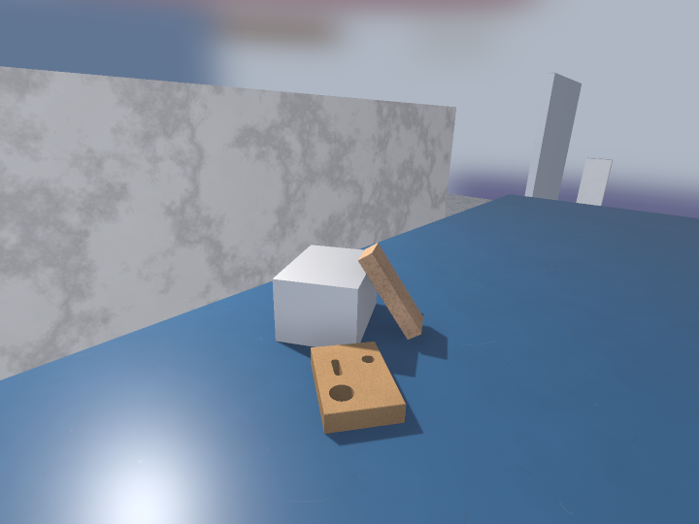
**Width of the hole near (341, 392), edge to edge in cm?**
2

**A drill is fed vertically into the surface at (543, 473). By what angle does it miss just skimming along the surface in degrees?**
90

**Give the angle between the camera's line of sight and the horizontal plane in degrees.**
20

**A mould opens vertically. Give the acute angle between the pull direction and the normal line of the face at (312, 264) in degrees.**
0

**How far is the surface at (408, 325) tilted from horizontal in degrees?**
89

